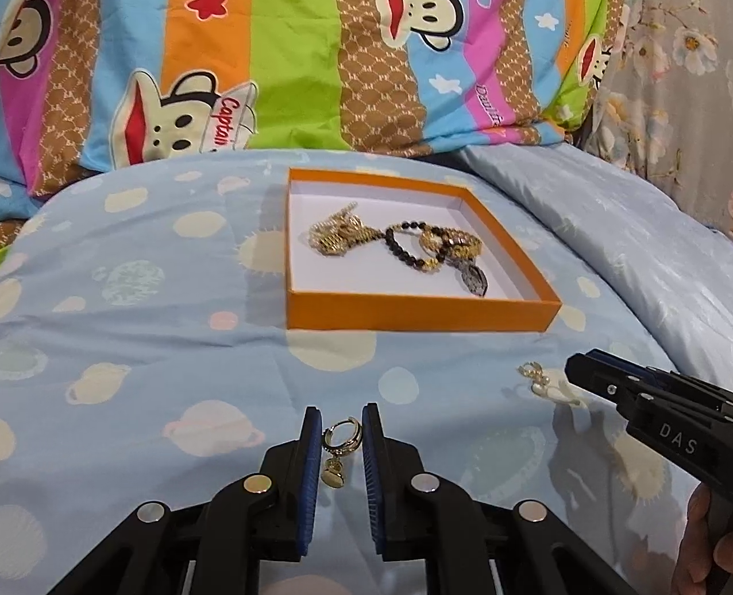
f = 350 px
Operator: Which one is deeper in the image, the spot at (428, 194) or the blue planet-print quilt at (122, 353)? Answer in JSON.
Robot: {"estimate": "spot at (428, 194)"}
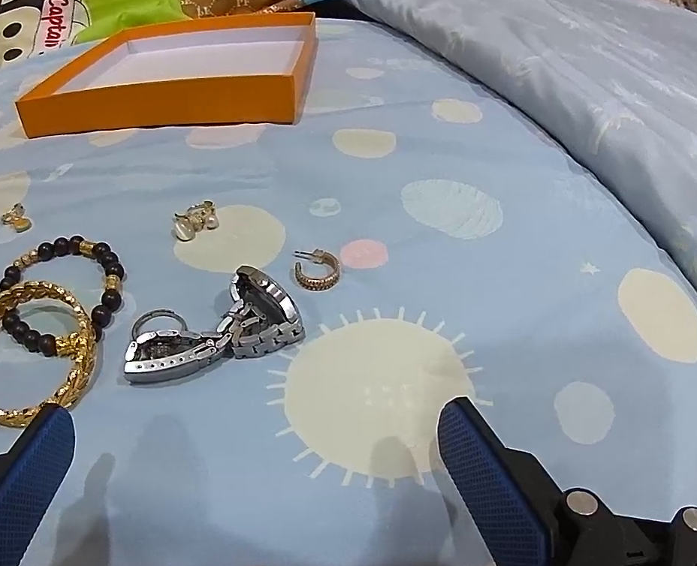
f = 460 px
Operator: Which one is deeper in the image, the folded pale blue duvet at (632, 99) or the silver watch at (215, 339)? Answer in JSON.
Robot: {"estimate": "folded pale blue duvet"}
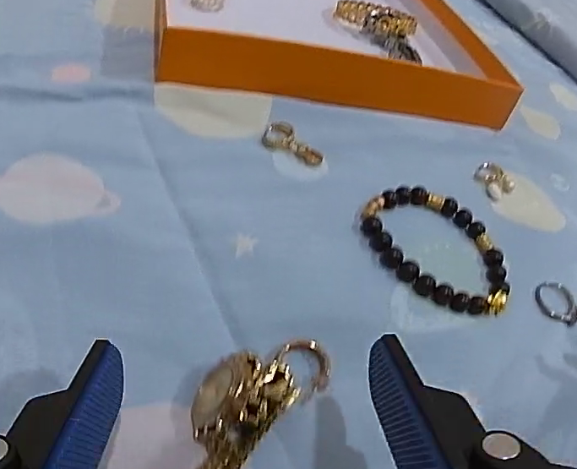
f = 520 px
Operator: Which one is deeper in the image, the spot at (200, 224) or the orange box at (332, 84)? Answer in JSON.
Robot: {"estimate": "orange box at (332, 84)"}
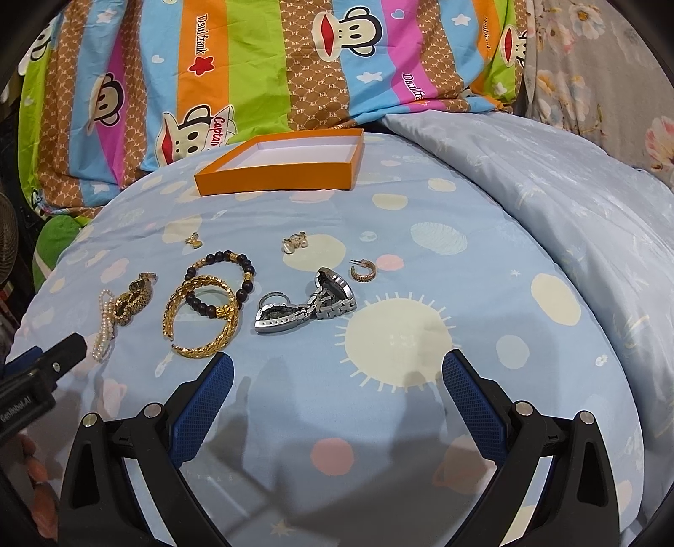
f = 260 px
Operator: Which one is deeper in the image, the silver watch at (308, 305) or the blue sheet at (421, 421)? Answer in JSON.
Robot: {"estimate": "silver watch"}
